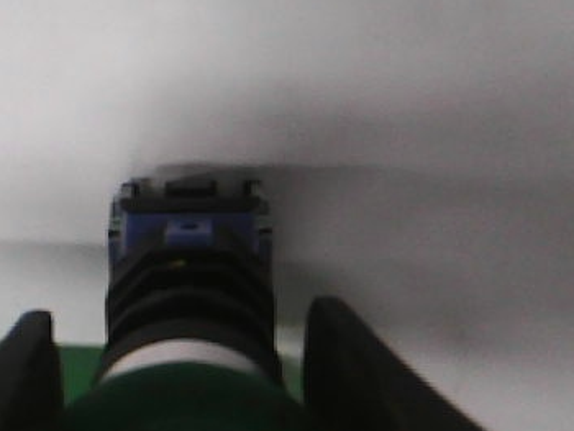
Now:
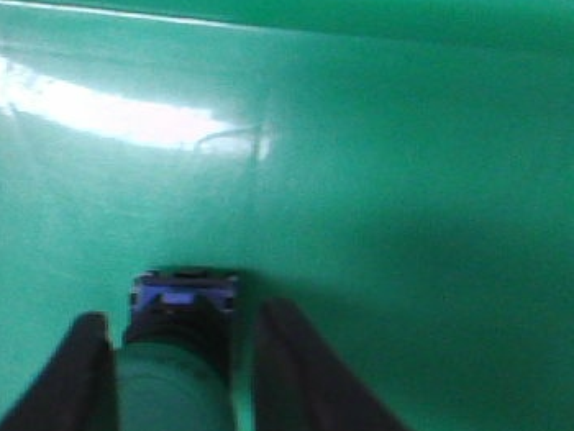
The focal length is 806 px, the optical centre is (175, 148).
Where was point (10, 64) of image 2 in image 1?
out of view
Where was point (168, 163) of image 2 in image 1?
out of view
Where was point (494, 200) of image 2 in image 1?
out of view
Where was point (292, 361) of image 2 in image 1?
on the gripper
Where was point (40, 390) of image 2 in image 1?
on the gripper
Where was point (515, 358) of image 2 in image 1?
out of view
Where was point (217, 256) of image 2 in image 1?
out of view
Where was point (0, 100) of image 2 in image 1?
out of view
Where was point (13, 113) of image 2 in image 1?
out of view
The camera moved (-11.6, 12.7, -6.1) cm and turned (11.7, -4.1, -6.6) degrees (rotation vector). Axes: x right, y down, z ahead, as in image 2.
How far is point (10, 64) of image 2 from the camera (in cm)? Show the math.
Same point in image 1: out of view, so can't triangulate
Depth ≈ 25.1 cm
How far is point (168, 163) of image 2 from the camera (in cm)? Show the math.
Same point in image 1: out of view, so can't triangulate
Depth ≈ 24.8 cm
